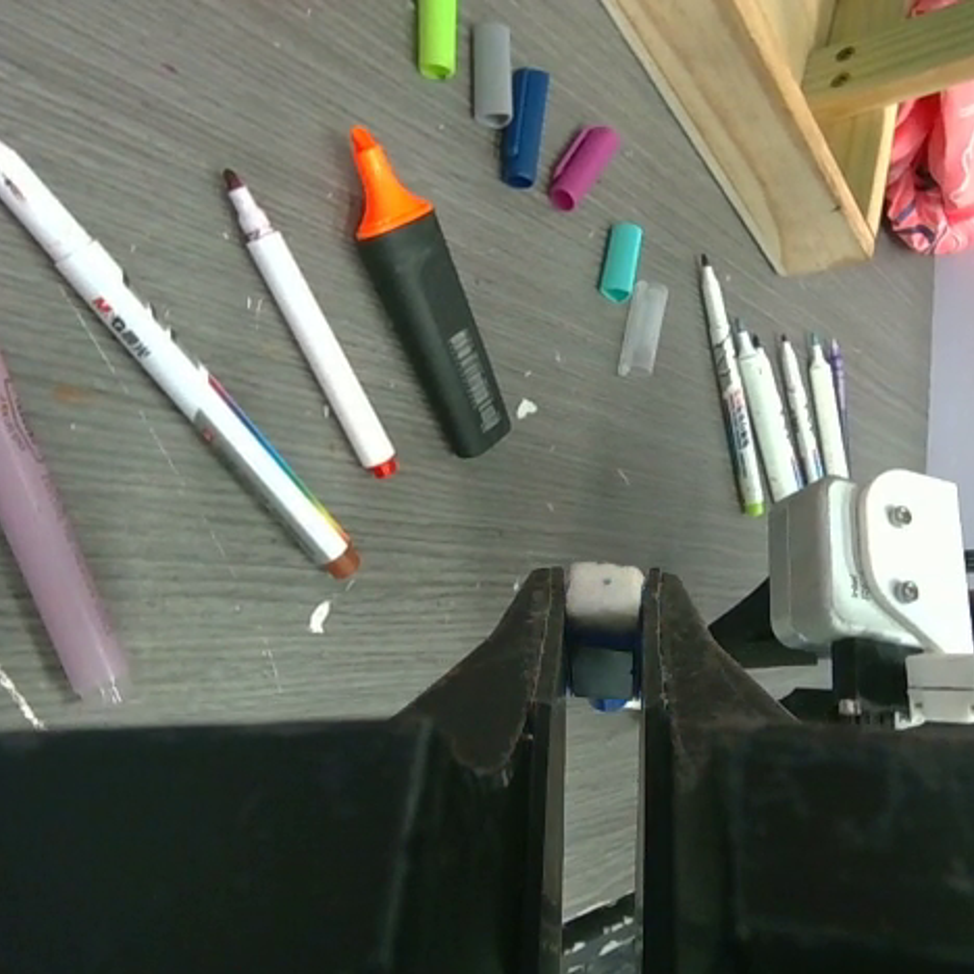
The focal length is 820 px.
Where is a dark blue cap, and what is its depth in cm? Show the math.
Position in the image: (521, 140)
Opposite edges: (516, 185), (532, 70)
Span in pixels = √((532 - 516)² + (185 - 70)²) = 116 px
Real span ≈ 4.1 cm
Distance = focal length · real span / span in pixels = 820 · 4.1 / 116 = 29.0 cm
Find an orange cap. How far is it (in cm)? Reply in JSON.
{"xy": [392, 207], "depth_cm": 22.7}
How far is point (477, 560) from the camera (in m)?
0.27
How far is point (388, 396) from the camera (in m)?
0.24
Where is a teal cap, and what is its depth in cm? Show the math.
Position in the image: (623, 240)
Opposite edges: (613, 300), (627, 224)
Span in pixels = √((627 - 613)² + (300 - 224)²) = 77 px
Real span ≈ 3.2 cm
Distance = focal length · real span / span in pixels = 820 · 3.2 / 77 = 34.1 cm
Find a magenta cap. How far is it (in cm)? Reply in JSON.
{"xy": [596, 144], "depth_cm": 30.9}
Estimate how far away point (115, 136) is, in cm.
18.1
